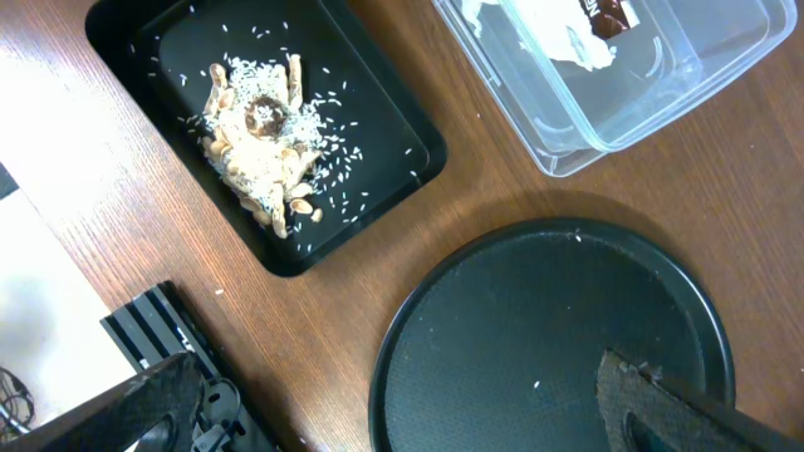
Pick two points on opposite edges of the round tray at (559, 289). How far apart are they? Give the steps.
Actual size ≈ 33.7 cm
Edges: (387, 335), (725, 335)
Size in the image = 725 − 387 = 338 px
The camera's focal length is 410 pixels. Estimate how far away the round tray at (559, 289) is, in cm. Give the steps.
Distance = focal length × actual size / size in the image = 410 × 33.7 / 338 = 40.9 cm
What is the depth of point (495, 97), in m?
0.385
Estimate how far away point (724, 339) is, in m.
0.403
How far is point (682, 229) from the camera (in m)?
0.414
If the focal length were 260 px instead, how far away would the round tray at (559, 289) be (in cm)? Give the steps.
Distance = focal length × actual size / size in the image = 260 × 33.7 / 338 = 25.9 cm
